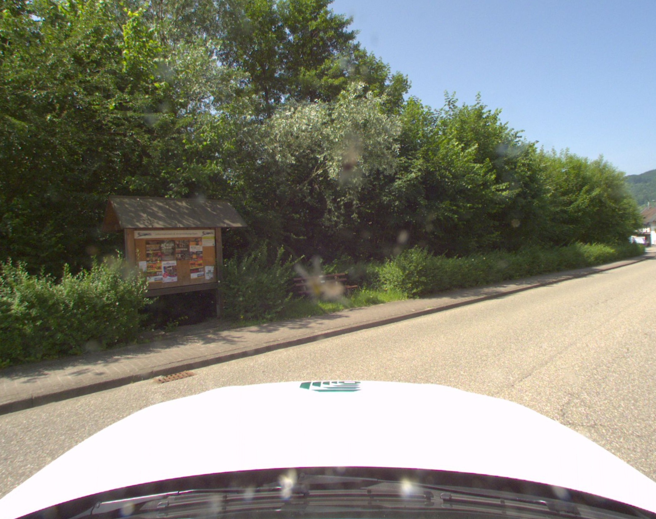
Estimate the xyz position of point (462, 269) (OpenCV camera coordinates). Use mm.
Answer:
(4808, 338, 13475)

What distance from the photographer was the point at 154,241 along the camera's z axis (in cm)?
761

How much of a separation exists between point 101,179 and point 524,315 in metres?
10.2

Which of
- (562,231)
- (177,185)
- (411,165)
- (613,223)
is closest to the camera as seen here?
(177,185)

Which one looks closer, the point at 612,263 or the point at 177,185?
the point at 177,185

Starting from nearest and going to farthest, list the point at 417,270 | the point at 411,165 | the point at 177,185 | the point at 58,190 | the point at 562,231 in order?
the point at 58,190 < the point at 177,185 < the point at 417,270 < the point at 411,165 < the point at 562,231

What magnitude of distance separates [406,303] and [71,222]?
8279 mm

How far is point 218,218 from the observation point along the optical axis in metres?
7.99

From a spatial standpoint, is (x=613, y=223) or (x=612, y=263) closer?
(x=612, y=263)

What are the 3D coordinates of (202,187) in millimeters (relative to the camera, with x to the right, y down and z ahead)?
(-3085, -1770, 9097)

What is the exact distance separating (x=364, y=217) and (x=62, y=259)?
32.1 ft

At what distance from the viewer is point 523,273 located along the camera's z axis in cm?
1747

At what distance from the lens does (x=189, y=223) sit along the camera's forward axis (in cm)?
742

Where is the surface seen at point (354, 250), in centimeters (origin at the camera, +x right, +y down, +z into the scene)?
(103, -38, 1472)

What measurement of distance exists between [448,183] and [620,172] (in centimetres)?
2891

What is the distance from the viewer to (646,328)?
6.86m

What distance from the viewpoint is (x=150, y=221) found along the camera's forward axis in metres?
6.92

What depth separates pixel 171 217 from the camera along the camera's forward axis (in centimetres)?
733

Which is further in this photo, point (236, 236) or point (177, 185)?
point (236, 236)

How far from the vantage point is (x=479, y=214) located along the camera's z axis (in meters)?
16.5

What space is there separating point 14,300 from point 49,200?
116 inches

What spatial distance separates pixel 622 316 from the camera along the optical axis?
314 inches

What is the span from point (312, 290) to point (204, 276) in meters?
4.22
